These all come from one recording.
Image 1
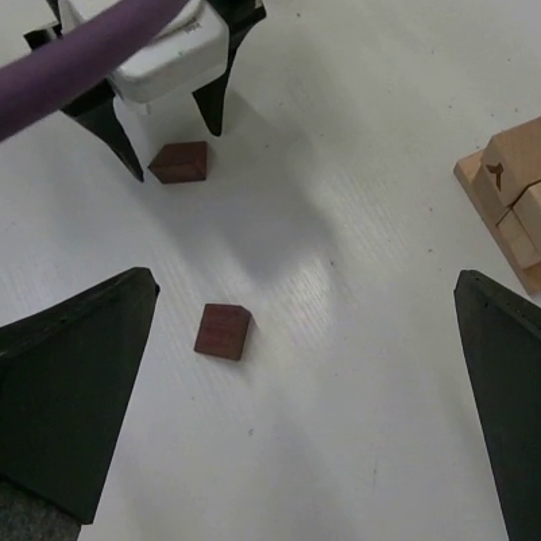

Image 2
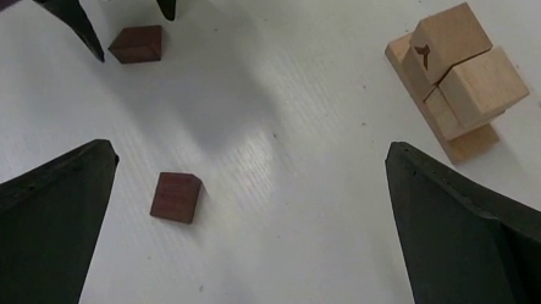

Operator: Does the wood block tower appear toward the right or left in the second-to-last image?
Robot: right
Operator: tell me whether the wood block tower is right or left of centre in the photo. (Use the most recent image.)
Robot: right
